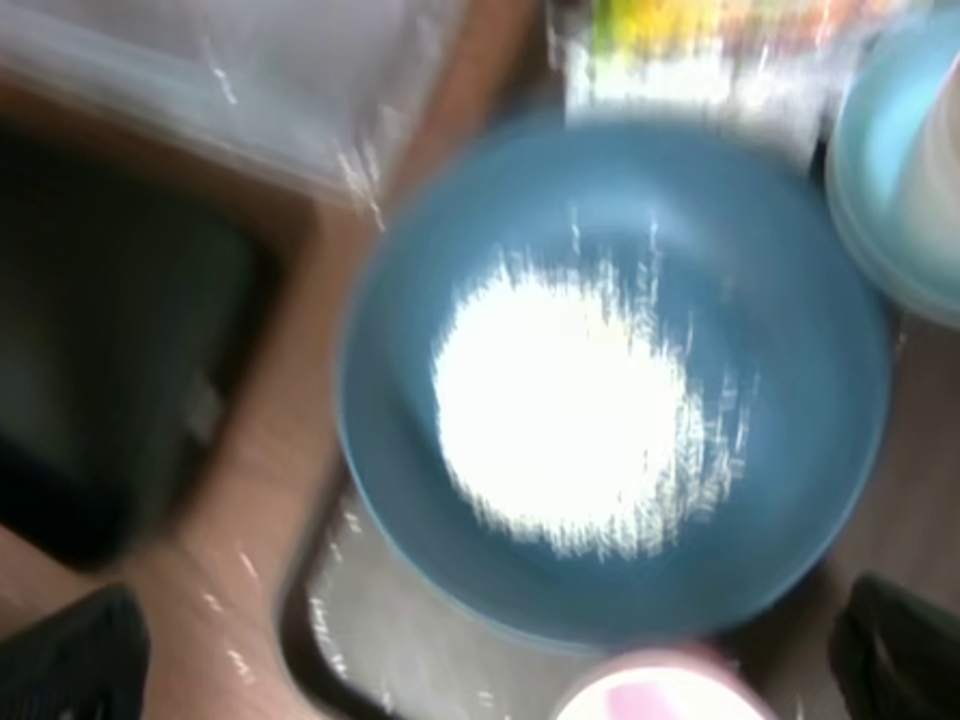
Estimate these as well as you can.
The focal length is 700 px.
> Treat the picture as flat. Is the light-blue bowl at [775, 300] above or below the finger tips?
above
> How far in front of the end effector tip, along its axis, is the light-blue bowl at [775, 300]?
approx. 19.0 centimetres
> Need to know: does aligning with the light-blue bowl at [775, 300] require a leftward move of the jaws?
no
